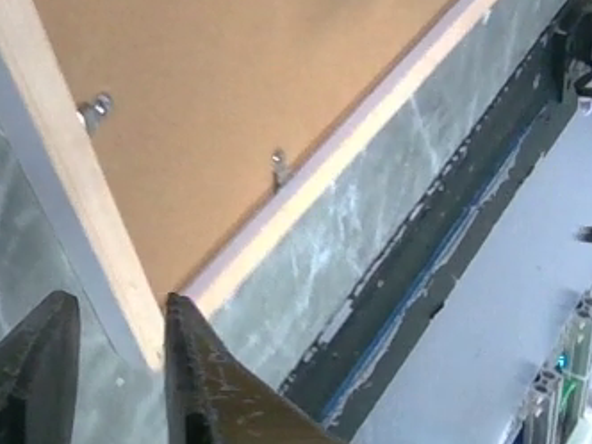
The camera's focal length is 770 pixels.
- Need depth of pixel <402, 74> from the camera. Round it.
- approx. 15 inches
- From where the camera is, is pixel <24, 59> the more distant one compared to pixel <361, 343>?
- no
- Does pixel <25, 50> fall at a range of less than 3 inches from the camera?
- no
